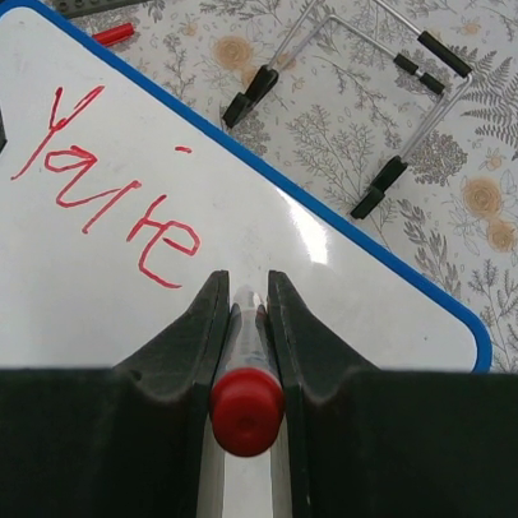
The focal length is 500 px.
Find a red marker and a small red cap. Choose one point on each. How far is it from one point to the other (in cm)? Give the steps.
Red marker: pixel (123, 32), depth ≈ 50.6 cm
Small red cap: pixel (248, 397), depth ≈ 7.2 cm
Difference across the image ≈ 25.1 cm
Depth difference = 50.6 − 7.2 = 43.4 cm
Straight-line distance = √(difference across the image² + depth difference²) = √(25.1² + 43.4²) = 50.1 cm
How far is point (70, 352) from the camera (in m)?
0.24
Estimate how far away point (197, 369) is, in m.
0.08
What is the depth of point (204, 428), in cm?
7.1
